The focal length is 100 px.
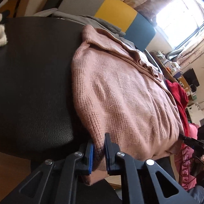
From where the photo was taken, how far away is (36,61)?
13.6cm

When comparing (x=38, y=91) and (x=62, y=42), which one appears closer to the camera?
(x=38, y=91)

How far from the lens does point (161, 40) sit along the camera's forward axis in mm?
1133

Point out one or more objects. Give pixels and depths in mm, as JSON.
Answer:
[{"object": "pink chunky-knit sweater", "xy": [121, 94], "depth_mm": 186}]

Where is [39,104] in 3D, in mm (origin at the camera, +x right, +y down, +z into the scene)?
(-82, 2, 107)

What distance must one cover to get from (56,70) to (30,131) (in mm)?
111

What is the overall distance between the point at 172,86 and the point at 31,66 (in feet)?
2.62

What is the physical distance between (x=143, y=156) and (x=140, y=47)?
123.3cm

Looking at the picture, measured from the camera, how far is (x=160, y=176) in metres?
0.05

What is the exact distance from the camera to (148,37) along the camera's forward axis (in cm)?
90.8

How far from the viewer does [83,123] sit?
0.373 ft

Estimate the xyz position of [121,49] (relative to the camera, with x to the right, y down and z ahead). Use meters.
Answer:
(0.070, -0.189, 0.303)

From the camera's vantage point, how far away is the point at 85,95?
0.13m

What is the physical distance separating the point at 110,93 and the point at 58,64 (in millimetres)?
111

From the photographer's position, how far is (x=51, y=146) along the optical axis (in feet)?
0.31

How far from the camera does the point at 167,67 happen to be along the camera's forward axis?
49.47 inches

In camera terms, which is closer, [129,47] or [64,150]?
[64,150]

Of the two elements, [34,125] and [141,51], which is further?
[141,51]
